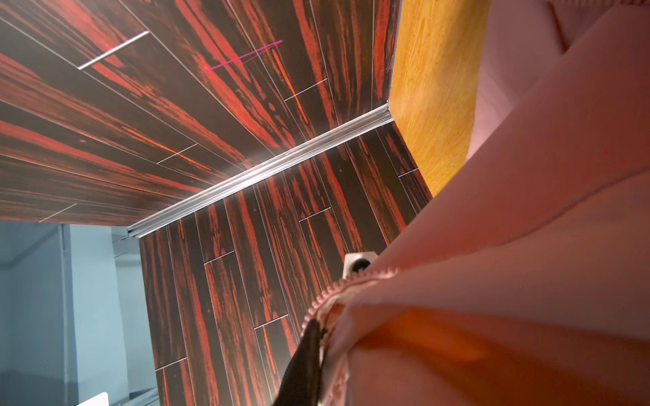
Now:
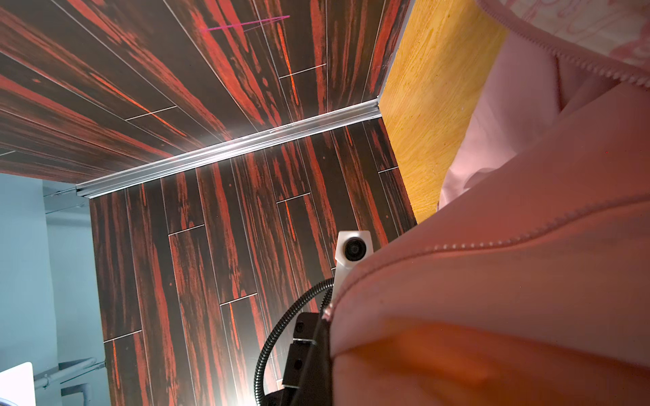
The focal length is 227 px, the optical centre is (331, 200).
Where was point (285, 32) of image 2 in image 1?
[281, 56]
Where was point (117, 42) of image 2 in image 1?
[139, 96]
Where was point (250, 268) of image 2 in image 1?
[279, 289]
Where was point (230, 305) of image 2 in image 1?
[263, 328]
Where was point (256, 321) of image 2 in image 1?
[289, 343]
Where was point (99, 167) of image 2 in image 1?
[143, 209]
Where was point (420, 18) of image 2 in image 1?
[411, 11]
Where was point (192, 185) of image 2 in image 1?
[221, 215]
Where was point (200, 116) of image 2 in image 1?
[219, 149]
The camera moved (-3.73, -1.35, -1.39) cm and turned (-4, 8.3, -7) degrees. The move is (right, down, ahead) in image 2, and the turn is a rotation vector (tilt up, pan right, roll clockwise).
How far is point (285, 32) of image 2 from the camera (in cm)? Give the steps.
Same point in image 1: (281, 56)
Lens distortion: small, but non-square pixels can throw off triangulation
Depth ≈ 40.1 cm
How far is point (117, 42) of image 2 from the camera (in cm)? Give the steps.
Same point in image 1: (139, 96)
Lens distortion: small, but non-square pixels can throw off triangulation
Depth ≈ 33.4 cm
